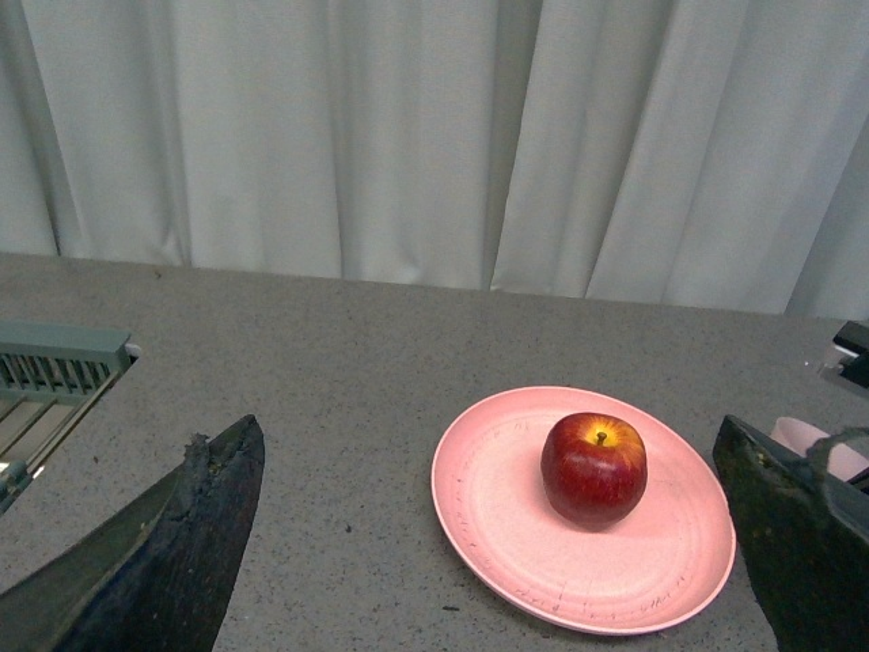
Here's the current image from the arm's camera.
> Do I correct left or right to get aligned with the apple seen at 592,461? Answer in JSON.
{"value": "right"}
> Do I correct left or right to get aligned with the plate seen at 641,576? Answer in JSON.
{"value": "right"}
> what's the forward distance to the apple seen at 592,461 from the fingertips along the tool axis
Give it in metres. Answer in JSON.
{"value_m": 0.204}
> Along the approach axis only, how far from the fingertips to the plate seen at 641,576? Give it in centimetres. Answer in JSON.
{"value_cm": 16.5}
